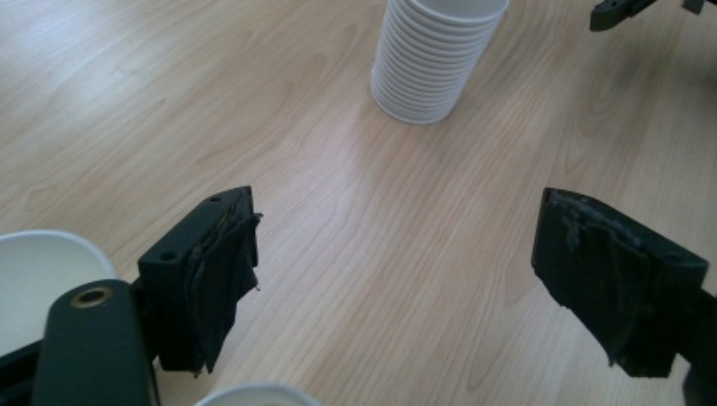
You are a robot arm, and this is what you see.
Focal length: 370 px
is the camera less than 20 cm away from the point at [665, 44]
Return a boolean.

false

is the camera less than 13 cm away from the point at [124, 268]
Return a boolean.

false

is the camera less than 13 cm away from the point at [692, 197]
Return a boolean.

false

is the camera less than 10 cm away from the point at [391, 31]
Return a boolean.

false

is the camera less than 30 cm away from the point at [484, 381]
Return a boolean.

true

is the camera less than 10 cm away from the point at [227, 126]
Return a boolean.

false

